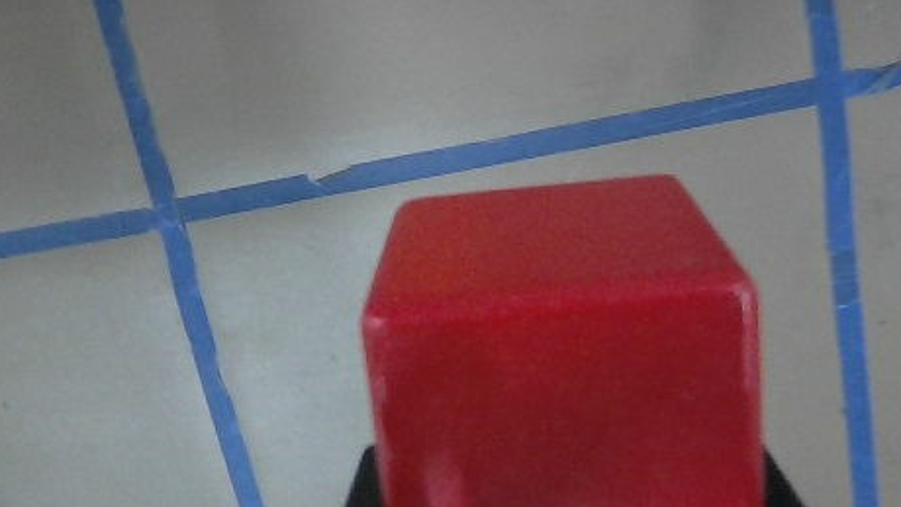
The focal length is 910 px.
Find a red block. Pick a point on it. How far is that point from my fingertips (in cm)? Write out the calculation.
Where the fingertips would meet: pixel (563, 494), depth ≈ 16.0 cm
Red block: pixel (559, 331), depth ≈ 11.5 cm
Ahead = object depth - fingertip depth = 11.5 - 16.0 = -4.5 cm
Right of the fingertips ≈ -0.4 cm
Down from the fingertips ≈ -3.7 cm
Distance = √(ahead² + right² + down²) = √((-4.5)² + (-0.4)² + (-3.7)²) = 5.8 cm
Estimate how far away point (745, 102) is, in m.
0.326
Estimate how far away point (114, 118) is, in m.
0.333
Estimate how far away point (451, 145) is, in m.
0.332
